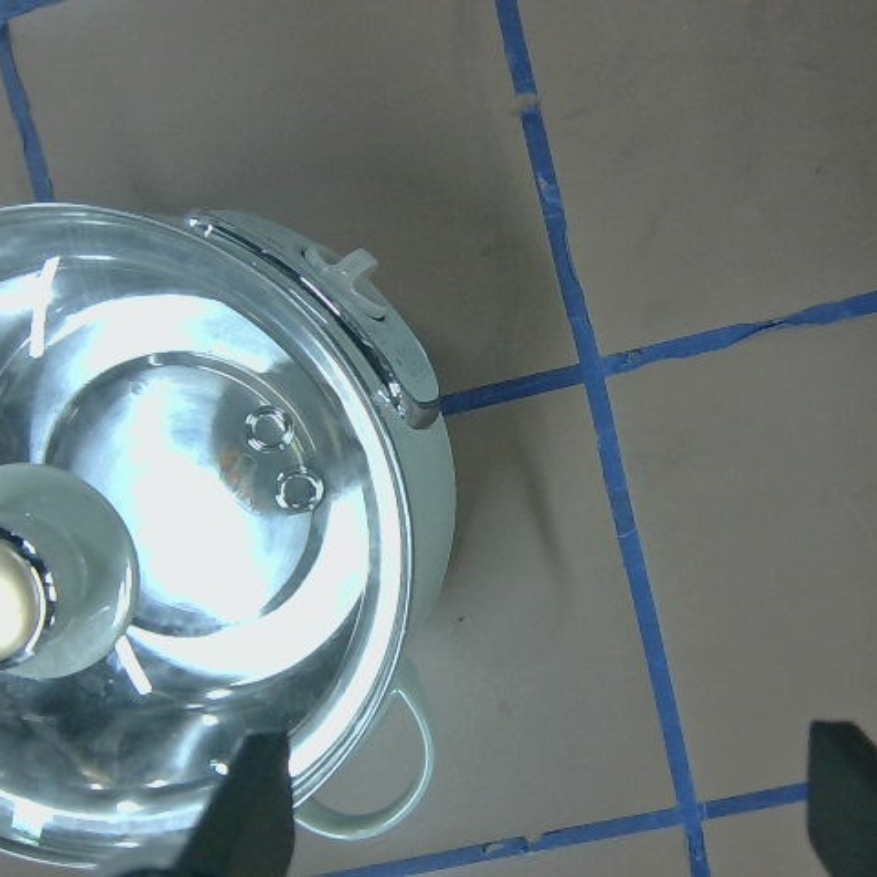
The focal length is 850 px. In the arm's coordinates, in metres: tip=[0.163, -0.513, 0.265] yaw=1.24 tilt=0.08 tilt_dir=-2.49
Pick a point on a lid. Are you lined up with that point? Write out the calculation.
Lid: pixel (94, 342)
Spot straight below the gripper: (540, 516)
Gap right in the picture ~ -0.192 m
Gap up in the picture ~ 0.089 m
Picture right, in the arm's axes = (cos(yaw), sin(yaw)) = (cos(1.24), sin(1.24)) = (0.325, 0.946)
Picture up, in the arm's axes = (-sin(yaw), cos(yaw)) = (-0.946, 0.325)
Move = gap right * picture right + gap up * picture up = -0.192 * (0.325, 0.946) + 0.089 * (-0.946, 0.325) = (-0.147, -0.153) m
New position = tip + move = (0.163, -0.513) + (-0.147, -0.153) = (0.016, -0.666) m
Distance to move = sqrt((-0.147)**2 + (-0.153)**2) = 0.212 m
Lined up (within 0.02 m)? 0.212 >= 0.02, so no
